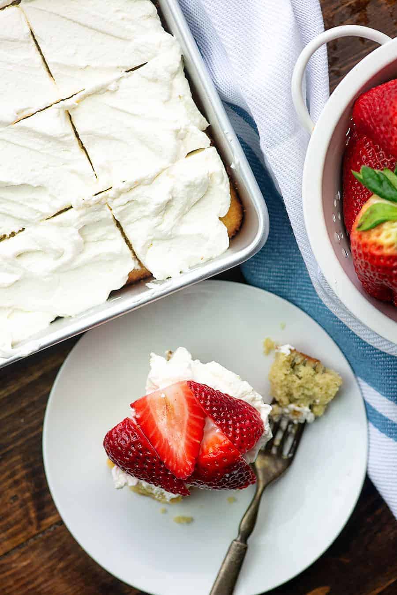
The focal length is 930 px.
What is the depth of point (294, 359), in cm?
52.6
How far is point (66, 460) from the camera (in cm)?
53.7
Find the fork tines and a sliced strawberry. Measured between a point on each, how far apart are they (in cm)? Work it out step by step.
Fork tines: at (285, 437), depth ~ 53.1 cm
Sliced strawberry: at (173, 427), depth ~ 49.1 cm
Offset across the image ~ 6.4 cm
Depth offset = 53.1 - 49.1 = 4.0 cm
Straight-line distance = sqrt(offset across the image**2 + depth offset**2) = sqrt(6.4**2 + 4.0**2) = 7.5 cm
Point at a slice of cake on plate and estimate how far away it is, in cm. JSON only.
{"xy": [189, 431], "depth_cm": 48.8}
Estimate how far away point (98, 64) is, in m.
0.491
